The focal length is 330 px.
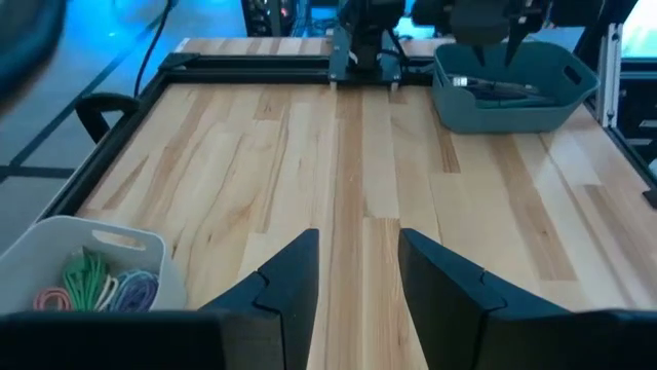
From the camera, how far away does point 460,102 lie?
45.7 centimetres

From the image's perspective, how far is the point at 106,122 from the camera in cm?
54.7

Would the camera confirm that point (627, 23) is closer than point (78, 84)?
Yes

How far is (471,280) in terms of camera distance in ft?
0.231

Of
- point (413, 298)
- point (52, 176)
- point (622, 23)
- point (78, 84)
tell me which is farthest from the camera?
point (78, 84)

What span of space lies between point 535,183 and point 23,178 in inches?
91.97

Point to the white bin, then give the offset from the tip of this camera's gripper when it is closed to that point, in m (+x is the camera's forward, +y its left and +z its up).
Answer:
[92,261], offset (0.221, 0.249, -0.055)

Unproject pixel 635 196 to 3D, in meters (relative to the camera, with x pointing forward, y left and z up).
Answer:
(0.409, -0.379, -0.011)

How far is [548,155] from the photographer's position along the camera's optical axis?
18.27 inches

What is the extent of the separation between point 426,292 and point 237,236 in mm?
334

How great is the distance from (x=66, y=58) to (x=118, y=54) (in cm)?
42.5

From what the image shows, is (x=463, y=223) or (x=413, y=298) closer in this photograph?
(x=413, y=298)

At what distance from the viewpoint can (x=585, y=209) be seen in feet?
1.309

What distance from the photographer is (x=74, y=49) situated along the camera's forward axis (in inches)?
109.81

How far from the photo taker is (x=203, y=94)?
1.967ft

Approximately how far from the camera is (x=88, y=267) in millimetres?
328

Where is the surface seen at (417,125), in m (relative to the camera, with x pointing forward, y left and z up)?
(0.518, -0.135, 0.097)

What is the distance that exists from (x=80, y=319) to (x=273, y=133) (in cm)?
49.6
